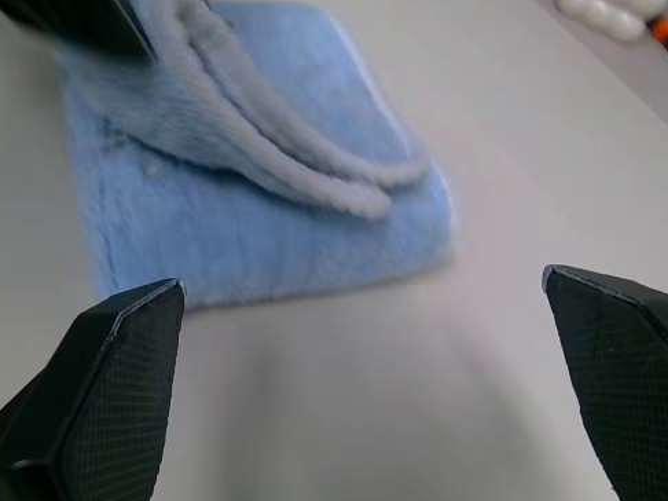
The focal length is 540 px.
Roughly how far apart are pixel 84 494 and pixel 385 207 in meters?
0.141

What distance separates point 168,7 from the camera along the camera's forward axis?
0.131 metres

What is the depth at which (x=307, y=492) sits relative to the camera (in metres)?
0.146

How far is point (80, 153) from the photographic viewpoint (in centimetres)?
17.0

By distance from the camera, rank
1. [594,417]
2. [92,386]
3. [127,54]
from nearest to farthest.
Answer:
[92,386], [594,417], [127,54]

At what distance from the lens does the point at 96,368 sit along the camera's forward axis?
0.065 meters

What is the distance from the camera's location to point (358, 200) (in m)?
0.176

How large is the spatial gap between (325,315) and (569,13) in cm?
48.4

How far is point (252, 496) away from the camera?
14.0 cm

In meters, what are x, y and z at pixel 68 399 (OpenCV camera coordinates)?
(-0.031, 0.017, 0.061)

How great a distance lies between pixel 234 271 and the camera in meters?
0.166

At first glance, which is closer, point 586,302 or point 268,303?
point 586,302

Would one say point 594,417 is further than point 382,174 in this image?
No

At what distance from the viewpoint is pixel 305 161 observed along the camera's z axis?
170 millimetres

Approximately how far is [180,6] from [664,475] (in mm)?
136

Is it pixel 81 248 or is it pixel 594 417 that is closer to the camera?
pixel 594 417

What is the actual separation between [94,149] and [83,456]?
5.17 inches

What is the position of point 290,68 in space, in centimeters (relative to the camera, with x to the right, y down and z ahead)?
(-1.9, -7.8, 23.2)

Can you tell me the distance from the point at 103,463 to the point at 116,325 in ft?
0.059

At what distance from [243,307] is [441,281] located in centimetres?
8.2

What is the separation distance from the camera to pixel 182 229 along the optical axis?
0.535 ft

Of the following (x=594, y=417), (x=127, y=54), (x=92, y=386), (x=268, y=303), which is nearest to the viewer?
(x=92, y=386)

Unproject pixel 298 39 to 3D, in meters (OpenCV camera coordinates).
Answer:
(-0.016, -0.096, 0.248)
